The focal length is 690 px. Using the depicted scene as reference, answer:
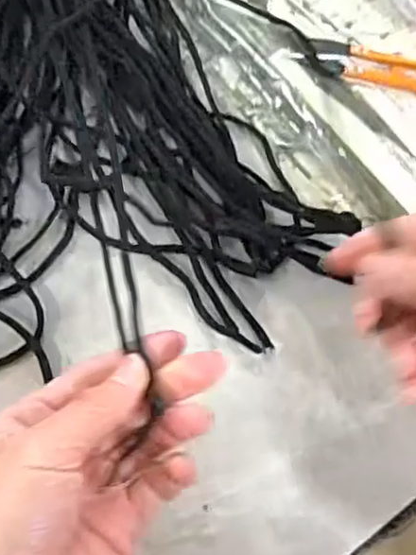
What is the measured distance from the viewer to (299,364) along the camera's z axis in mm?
341

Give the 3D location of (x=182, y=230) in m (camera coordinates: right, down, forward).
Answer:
(-0.013, -0.025, 0.359)

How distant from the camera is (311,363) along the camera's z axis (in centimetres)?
34.1

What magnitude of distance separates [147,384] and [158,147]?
0.489 ft

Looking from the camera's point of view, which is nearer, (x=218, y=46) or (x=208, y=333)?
(x=208, y=333)

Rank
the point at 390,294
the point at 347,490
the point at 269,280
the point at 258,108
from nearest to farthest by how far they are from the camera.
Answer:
the point at 390,294, the point at 347,490, the point at 269,280, the point at 258,108

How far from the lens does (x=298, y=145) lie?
1.264 feet

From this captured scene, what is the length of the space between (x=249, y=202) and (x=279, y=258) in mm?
35

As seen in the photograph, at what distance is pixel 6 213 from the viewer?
357 mm

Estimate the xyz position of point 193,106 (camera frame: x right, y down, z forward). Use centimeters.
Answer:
(-0.8, -9.5, 38.0)

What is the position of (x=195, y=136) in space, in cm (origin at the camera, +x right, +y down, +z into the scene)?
(-0.7, -7.7, 37.5)

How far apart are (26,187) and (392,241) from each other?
0.195 m

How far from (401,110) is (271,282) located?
12.6 cm

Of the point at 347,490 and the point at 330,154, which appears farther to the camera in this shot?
the point at 330,154

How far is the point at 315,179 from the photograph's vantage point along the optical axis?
380mm

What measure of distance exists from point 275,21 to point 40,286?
8.06 inches

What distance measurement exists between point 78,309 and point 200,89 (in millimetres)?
143

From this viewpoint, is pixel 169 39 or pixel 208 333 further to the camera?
pixel 169 39

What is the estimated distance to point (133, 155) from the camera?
372mm

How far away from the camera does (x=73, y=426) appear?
24.9 centimetres

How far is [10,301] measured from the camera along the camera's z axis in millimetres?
346

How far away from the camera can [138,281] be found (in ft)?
1.160

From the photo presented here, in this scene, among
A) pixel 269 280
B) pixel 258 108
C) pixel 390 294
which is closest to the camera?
pixel 390 294
